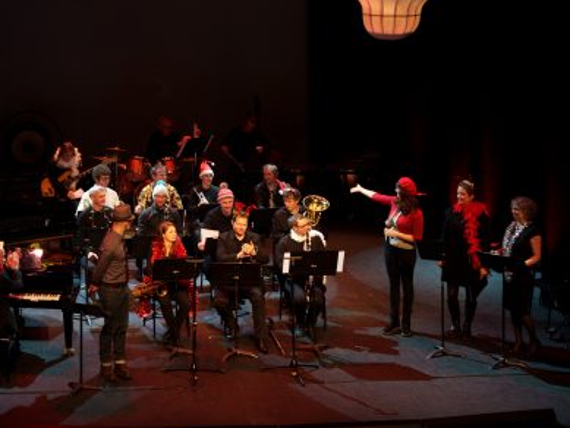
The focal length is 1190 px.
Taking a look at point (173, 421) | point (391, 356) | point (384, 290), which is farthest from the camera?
point (384, 290)

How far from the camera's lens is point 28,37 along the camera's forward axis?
1838cm

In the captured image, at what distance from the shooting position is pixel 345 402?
33.4 feet

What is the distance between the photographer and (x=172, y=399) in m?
10.2

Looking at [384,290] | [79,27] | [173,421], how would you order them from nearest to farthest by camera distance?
[173,421], [384,290], [79,27]

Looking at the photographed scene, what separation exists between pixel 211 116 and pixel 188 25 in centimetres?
148

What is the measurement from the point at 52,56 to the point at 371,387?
9899 mm

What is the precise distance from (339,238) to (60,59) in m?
5.23

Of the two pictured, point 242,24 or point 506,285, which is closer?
point 506,285

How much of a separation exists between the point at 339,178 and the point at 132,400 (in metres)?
8.87

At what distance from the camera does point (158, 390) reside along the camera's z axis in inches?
412

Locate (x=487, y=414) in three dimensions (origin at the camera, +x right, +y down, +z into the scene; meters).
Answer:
(1.63, 1.61, 9.57)

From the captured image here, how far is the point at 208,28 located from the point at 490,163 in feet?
18.8

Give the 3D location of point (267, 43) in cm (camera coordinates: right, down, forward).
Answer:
(-28, -272, 1894)

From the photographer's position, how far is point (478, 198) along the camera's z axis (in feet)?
51.6

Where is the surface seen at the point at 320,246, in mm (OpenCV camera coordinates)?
(352, 330, 11876)

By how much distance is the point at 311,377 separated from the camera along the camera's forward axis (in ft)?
35.6

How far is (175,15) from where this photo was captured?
18710 millimetres

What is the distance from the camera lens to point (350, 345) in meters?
11.8

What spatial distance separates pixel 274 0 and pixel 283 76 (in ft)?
3.97

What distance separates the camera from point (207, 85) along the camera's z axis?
1888cm

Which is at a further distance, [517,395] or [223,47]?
[223,47]

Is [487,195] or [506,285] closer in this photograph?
[506,285]
